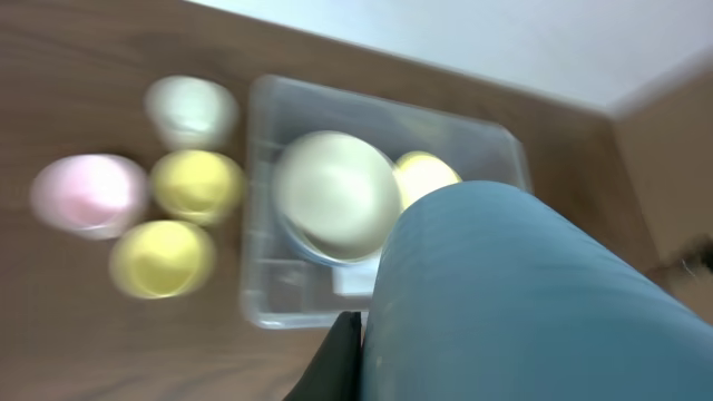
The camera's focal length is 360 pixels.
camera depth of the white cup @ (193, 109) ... 43.9 cm
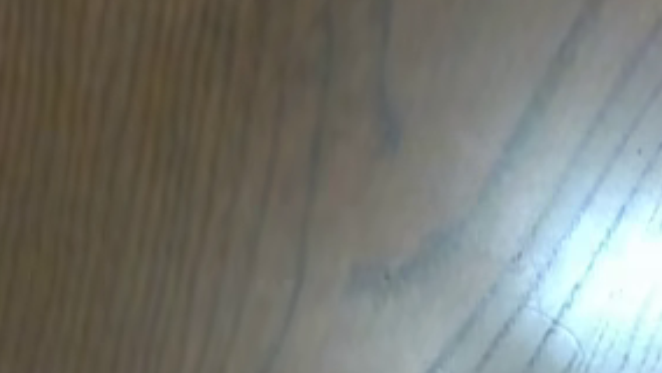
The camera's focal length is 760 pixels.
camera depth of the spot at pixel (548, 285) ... 27.6 cm
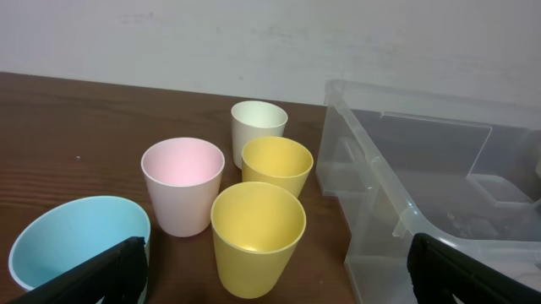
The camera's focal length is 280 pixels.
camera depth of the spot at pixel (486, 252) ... 15.6 cm
